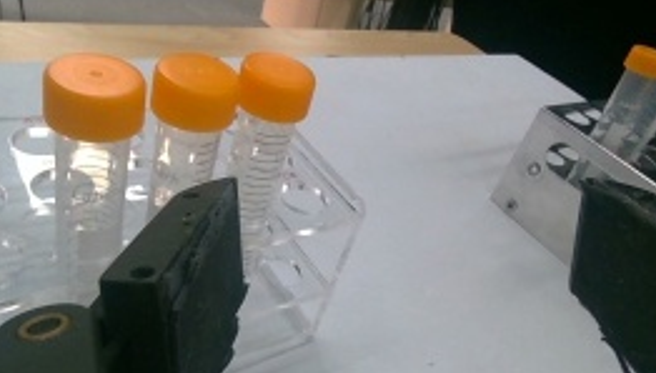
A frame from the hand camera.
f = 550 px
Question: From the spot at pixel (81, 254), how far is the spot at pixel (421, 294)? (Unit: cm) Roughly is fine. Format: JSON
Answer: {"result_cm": 18}

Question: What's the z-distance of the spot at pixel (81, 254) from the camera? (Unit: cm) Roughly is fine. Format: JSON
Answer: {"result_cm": 14}

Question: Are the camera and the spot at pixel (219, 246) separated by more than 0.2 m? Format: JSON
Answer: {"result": false}

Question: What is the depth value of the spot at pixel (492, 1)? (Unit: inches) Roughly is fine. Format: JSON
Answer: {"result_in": 56}

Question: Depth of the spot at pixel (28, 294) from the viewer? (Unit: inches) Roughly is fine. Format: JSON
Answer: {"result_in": 5}

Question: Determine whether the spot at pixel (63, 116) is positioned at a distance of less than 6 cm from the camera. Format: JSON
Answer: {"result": false}

